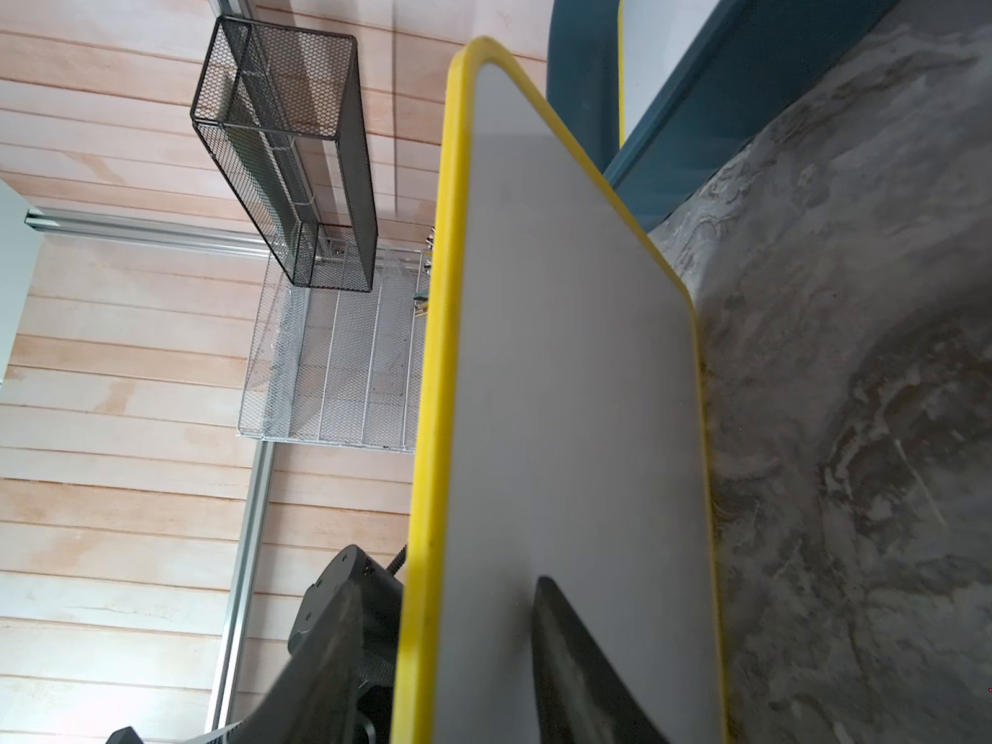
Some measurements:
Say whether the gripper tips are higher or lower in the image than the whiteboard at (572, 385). Lower.
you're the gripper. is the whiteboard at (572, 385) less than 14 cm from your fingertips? Yes.
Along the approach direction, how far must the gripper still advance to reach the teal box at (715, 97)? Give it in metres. About 0.150 m.
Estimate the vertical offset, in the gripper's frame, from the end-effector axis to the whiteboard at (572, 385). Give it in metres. 0.028 m up.
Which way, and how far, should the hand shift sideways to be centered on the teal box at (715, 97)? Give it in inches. 4.5 in to the right.
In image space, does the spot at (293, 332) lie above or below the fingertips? Above.
